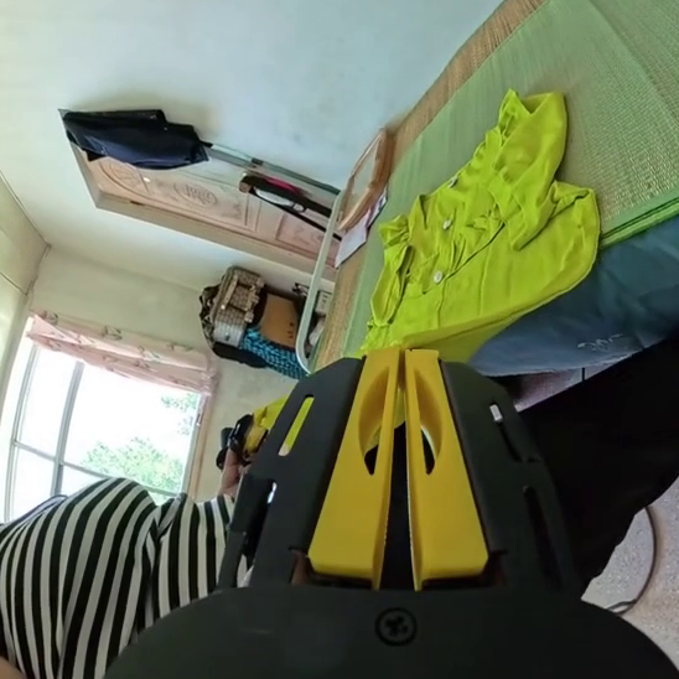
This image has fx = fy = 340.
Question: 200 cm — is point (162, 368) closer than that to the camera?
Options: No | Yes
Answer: No

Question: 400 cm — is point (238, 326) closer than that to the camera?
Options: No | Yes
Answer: Yes

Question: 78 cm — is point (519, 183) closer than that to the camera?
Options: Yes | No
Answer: Yes

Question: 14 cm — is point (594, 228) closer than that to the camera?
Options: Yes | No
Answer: No

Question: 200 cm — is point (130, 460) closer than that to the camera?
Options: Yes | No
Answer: No

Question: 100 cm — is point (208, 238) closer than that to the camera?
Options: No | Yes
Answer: No

